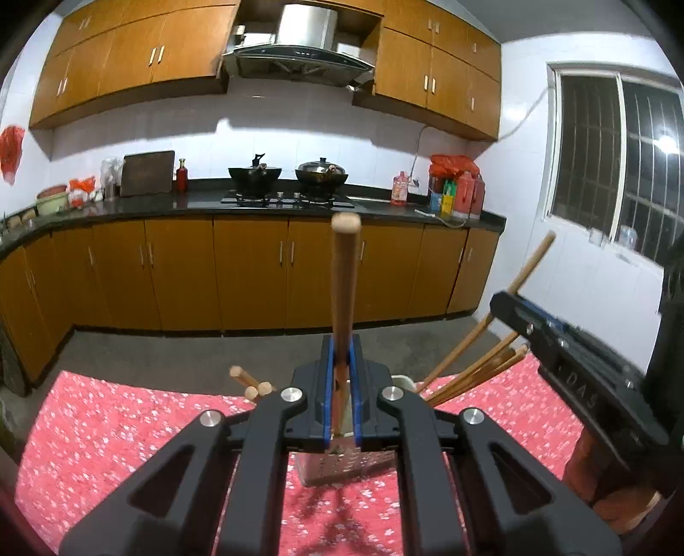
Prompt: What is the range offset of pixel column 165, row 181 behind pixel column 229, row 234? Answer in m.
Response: Pixel column 165, row 181 sits 0.2m further back.

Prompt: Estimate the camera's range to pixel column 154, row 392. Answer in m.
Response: I'd say 0.3m.

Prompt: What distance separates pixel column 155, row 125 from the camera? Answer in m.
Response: It's roughly 1.2m from the lens.

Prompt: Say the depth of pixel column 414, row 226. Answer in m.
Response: 1.5m from the camera.

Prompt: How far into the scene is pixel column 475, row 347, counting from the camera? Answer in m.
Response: Somewhere near 1.6m.

